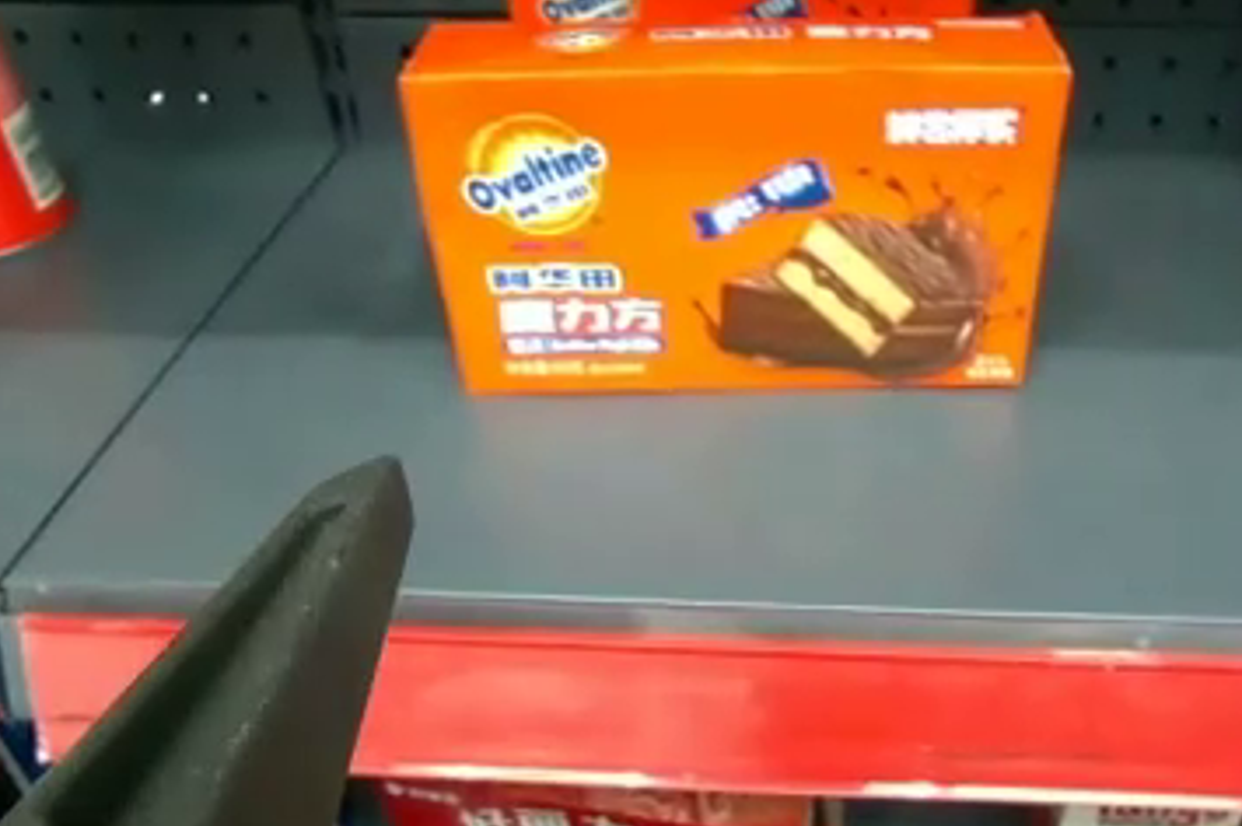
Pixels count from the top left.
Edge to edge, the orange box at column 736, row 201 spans 105 millimeters.
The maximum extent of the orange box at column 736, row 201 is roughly 182 millimeters.
